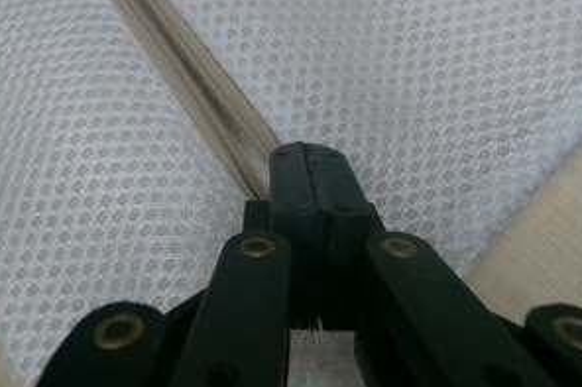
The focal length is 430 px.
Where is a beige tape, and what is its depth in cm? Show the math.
Pixel: (175, 67)
Edge pixels: (154, 60), (194, 31)
Size in pixels = sqrt((194 - 154)^2 + (60 - 31)^2) = 49 px
Actual size: about 1.4 cm
Distance = focal length * actual size / size in pixels = 430 * 1.4 / 49 = 12.3 cm
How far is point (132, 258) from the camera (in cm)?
10.4
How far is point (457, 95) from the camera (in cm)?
11.3
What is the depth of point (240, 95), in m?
0.110
